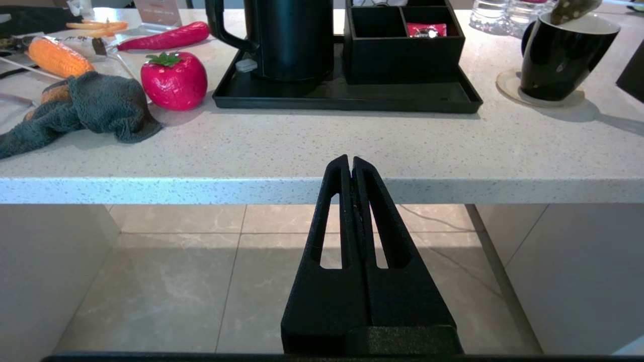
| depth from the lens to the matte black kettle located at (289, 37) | 46.4cm |
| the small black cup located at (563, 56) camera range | 41.7cm |
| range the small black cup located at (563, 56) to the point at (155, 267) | 144.5cm |
